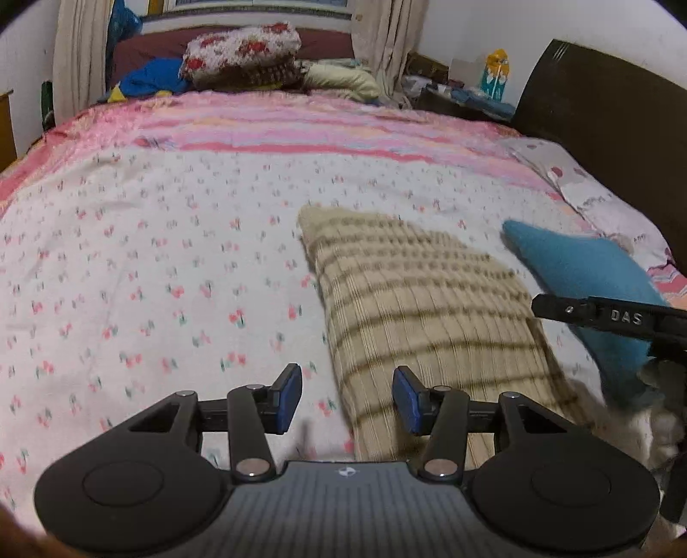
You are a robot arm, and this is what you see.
Which is farther from the spot the photo was taken from, point 130,344 or point 311,177? Point 311,177.
Is point 110,348 or is point 476,42 the farther one from the camera? Point 476,42.
Which of these two is further from the camera: point 471,165, point 288,141? Point 471,165.
Depth of point 452,302 from the viewer? Don't use digits. Twenty-one centimetres.
